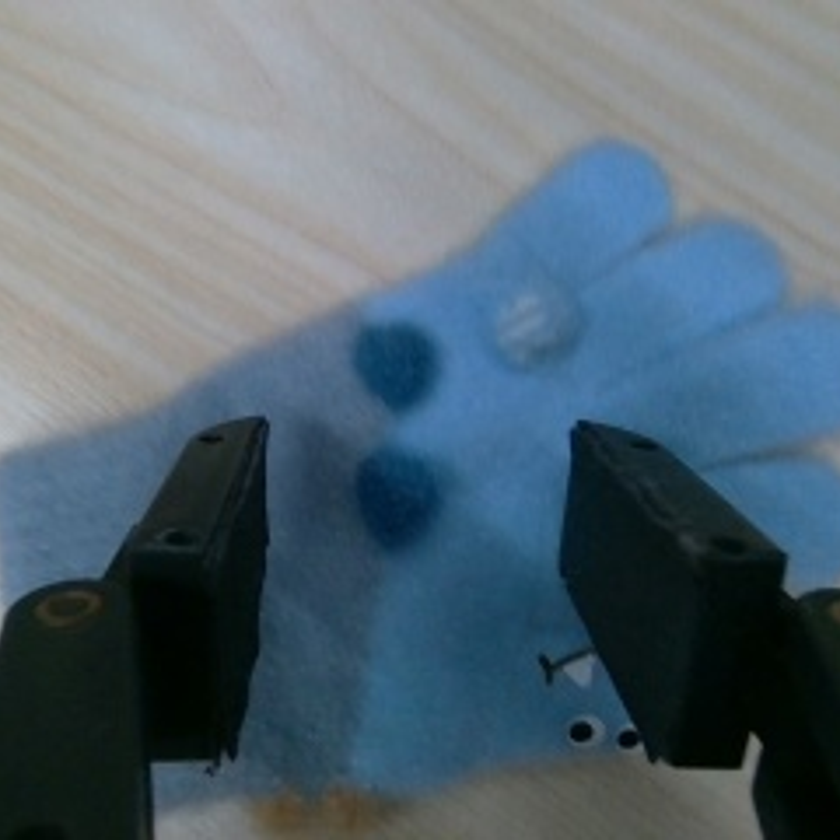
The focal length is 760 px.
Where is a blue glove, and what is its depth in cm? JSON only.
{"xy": [607, 316], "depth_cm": 12.1}
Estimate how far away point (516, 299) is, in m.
0.123
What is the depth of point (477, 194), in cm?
12.6
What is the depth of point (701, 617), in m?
0.068
